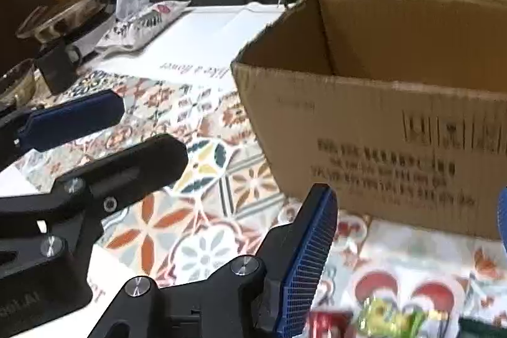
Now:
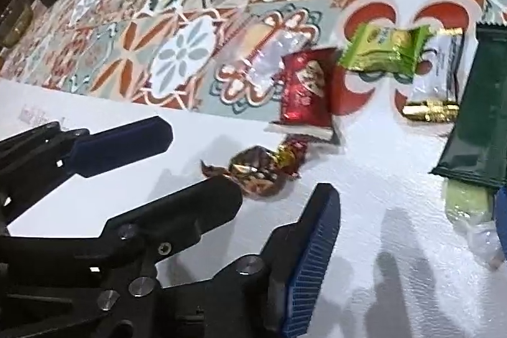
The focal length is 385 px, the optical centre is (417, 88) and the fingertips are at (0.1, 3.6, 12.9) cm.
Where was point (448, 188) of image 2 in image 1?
out of view
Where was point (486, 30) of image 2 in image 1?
[467, 323]
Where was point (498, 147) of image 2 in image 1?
out of view
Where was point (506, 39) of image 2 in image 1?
[480, 330]
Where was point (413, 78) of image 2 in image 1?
out of view
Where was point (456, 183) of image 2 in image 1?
out of view
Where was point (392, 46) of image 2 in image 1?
[395, 326]
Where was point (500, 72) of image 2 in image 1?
out of view
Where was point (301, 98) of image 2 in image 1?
out of view
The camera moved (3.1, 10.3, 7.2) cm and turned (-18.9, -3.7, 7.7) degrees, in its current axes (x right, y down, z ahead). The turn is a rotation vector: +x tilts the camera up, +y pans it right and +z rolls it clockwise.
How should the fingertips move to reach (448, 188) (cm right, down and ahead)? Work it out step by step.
Same point in image 1: out of view, so can't triangulate
Depth by eye: about 15.9 cm
Right of the camera = (x - centre x) * depth / focal length = (448 - 417) * 15.9 / 385 = 1.3 cm
Down from the camera = (y - centre y) * depth / focal length = (188 - 88) * 15.9 / 385 = 4.1 cm
From the fingertips = (right, down, depth) - fingertips = (1.3, 4.1, 15.9) - (0.1, 3.6, 12.9) = (1.2, 0.5, 3.0) cm
Between the fingers? no
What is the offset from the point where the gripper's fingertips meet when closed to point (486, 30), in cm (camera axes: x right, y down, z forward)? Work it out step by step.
Same point in image 1: (467, 323)
Lens distortion: too large to triangulate
Depth by eye: about 19.5 cm
Right of the camera = (x - centre x) * depth / focal length = (486 - 417) * 19.5 / 385 = 3.5 cm
Down from the camera = (y - centre y) * depth / focal length = (30 - 88) * 19.5 / 385 = -2.9 cm
From the fingertips = (right, down, depth) - fingertips = (3.5, -2.9, 19.5) - (0.1, 3.6, 12.9) = (3.4, -6.5, 6.6) cm
Between the fingers? no
